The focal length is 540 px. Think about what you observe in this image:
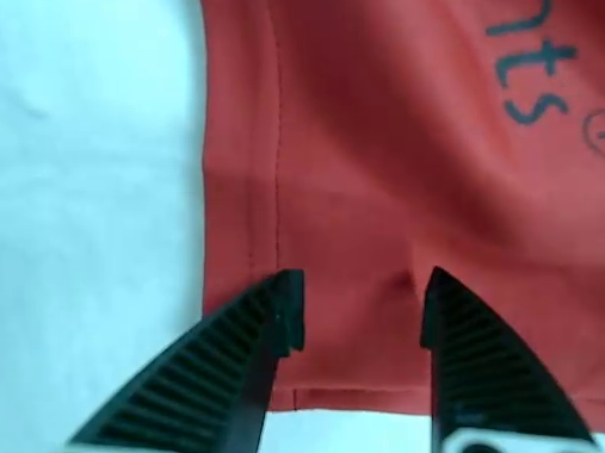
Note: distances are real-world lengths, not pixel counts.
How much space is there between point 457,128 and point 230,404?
0.08 meters

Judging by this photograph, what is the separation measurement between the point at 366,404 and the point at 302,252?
4.6 centimetres

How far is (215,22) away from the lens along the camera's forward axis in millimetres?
124

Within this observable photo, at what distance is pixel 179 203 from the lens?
5.47 inches

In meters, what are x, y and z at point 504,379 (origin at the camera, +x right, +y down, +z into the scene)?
(0.034, 0.026, 0.091)

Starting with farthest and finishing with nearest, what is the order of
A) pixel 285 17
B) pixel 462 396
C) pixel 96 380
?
1. pixel 96 380
2. pixel 285 17
3. pixel 462 396

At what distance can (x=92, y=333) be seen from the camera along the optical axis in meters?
0.15

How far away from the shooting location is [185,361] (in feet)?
0.33

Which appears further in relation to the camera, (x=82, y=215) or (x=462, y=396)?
(x=82, y=215)

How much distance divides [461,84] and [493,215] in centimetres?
3.3

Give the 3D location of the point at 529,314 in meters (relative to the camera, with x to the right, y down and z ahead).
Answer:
(0.060, 0.023, 0.142)

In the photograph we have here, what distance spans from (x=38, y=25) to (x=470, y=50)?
0.10m

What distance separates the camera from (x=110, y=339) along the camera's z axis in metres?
0.15

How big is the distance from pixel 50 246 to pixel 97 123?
0.04m

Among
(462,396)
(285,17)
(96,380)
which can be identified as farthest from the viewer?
(96,380)

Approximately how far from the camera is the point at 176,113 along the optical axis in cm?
13.3

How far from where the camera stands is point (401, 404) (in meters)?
0.15

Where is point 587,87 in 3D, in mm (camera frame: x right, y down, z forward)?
(70, -34, 129)

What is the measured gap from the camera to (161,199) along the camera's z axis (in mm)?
139

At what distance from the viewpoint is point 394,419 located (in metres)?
0.15

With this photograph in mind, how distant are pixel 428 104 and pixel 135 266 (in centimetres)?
8.6

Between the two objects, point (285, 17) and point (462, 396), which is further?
point (285, 17)
